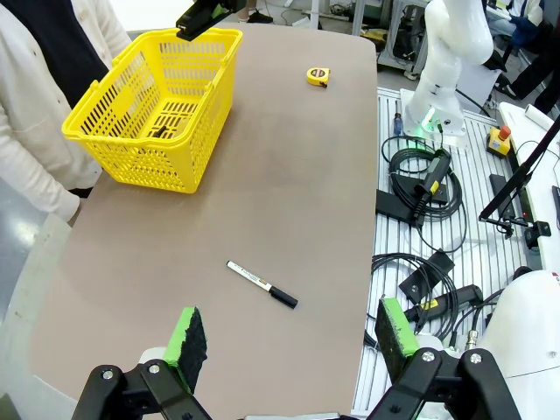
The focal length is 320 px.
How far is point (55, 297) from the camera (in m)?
0.490
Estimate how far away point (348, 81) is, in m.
0.807
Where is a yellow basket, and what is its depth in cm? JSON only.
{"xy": [168, 79], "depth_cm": 71.0}
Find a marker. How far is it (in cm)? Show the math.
Pixel: (276, 293)
Opposite edges: (227, 263), (295, 305)
Apparent span = √((295 − 227)² + (305 − 263)²) = 80 px
True span ≈ 13.7 cm
Depth = focal length × true span / apparent span = 320 × 13.7 / 80 = 54.8 cm
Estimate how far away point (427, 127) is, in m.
0.885
